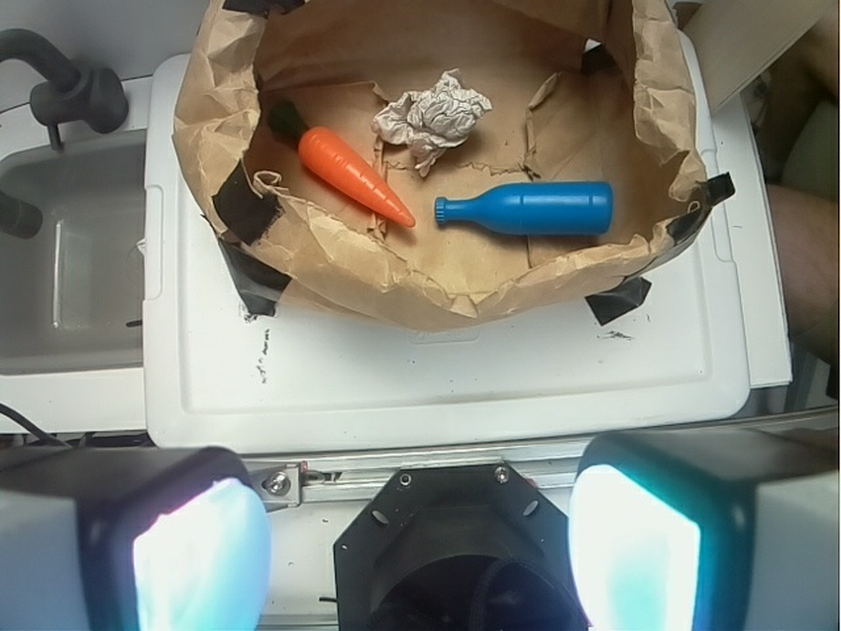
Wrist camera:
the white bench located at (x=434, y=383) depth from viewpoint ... 28.6 centimeters
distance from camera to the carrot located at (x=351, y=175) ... 27.3 centimeters
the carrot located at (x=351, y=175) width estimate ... 2.6 centimeters
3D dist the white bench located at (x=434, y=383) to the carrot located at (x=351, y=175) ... 14.4 centimeters
